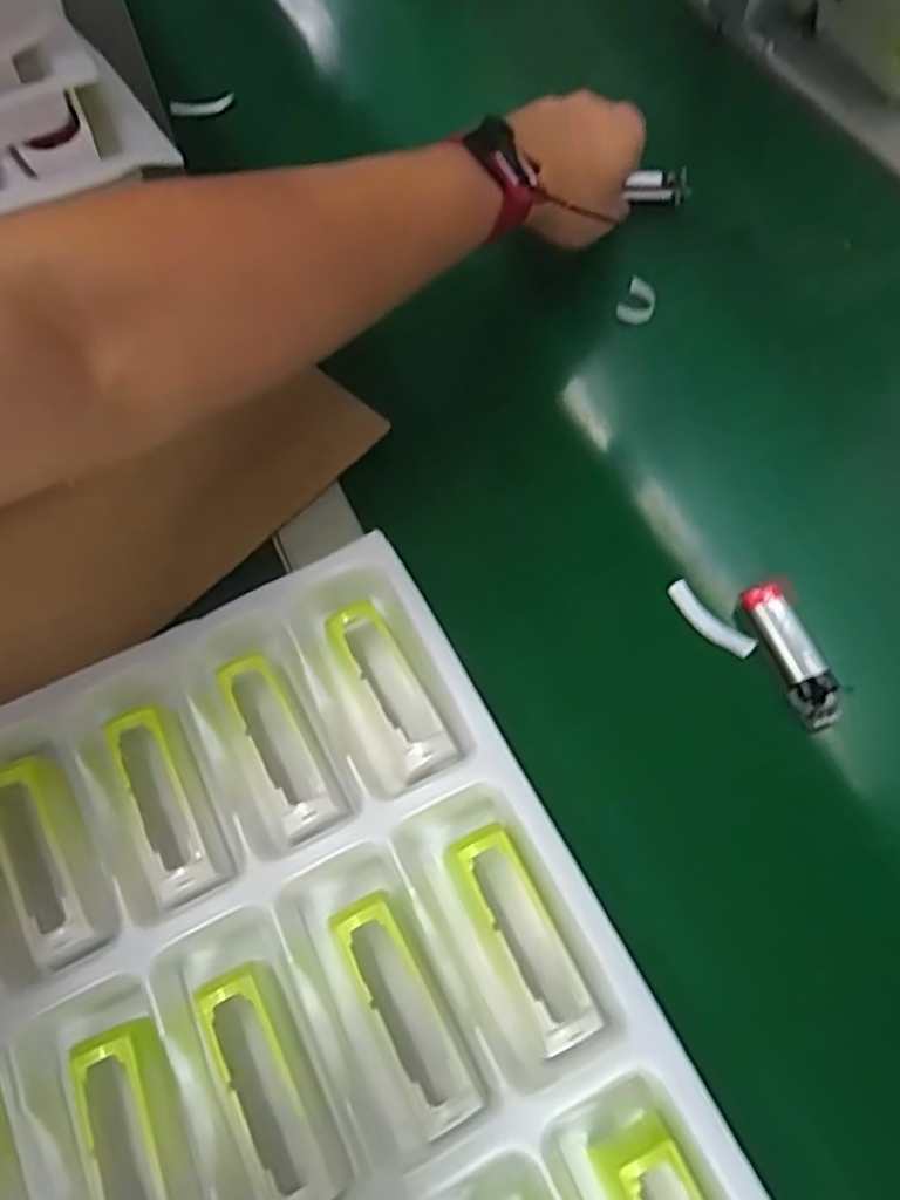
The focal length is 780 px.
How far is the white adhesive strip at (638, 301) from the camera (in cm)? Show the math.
Edges: (648, 284), (624, 324)
Real span: about 2.8 cm
Apparent span = sqrt((648 - 624)^2 + (324 - 284)^2) = 47 px
Depth = focal length * real span / apparent span = 780 * 2.8 / 47 = 46.5 cm
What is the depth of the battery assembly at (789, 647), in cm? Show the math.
Edges: (751, 587), (832, 724)
Real span: about 7.1 cm
Apparent span = sqrt((832 - 751)^2 + (724 - 587)^2) = 159 px
Depth = focal length * real span / apparent span = 780 * 7.1 / 159 = 34.8 cm
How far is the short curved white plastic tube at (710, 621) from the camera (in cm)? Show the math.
Edges: (668, 587), (751, 656)
Real span: about 5.0 cm
Apparent span = sqrt((751 - 668)^2 + (656 - 587)^2) = 108 px
Depth = focal length * real span / apparent span = 780 * 5.0 / 108 = 36.1 cm
